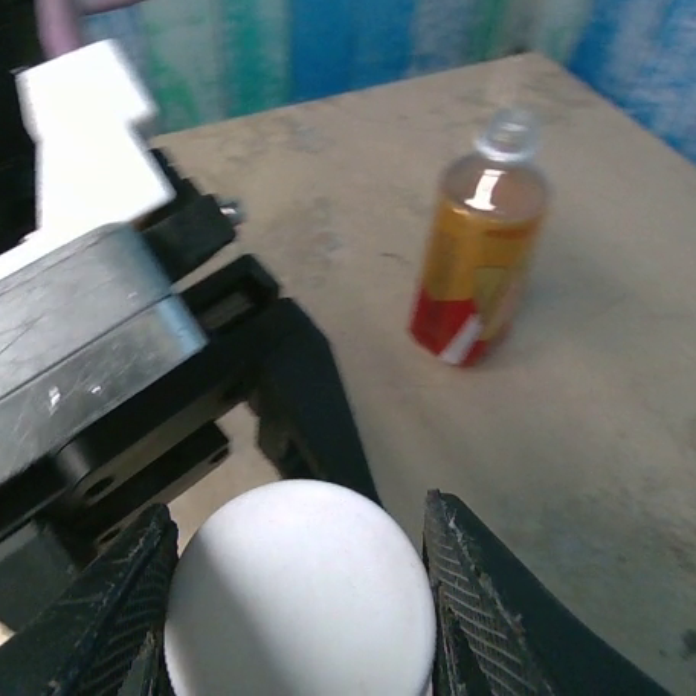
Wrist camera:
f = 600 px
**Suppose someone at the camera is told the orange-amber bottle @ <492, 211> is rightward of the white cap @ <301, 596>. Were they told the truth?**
Yes

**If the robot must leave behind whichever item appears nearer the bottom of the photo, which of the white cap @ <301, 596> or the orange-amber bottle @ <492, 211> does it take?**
The orange-amber bottle

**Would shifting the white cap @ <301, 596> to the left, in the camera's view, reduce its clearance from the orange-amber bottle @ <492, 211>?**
No

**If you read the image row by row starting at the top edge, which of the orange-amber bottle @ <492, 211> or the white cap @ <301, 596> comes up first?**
The orange-amber bottle

